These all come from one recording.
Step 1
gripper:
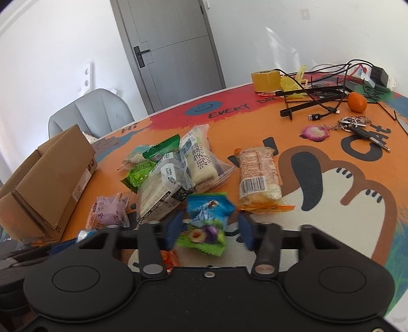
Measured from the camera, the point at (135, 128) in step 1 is 48.8 cm away.
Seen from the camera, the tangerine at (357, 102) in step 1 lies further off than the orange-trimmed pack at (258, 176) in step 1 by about 8.5 cm.
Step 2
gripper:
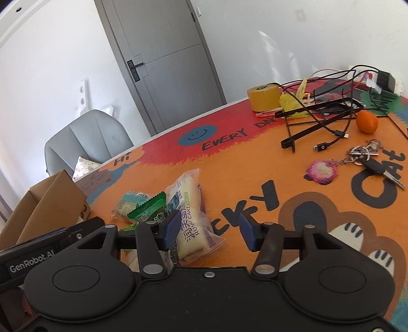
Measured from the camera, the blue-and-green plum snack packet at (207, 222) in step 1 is 12.9 cm away.
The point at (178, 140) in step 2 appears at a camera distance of 44.3 cm.
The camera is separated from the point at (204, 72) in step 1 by 181.5 cm.
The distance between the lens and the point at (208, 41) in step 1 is 164.3 cm.
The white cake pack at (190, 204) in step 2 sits 20.3 cm from the camera.
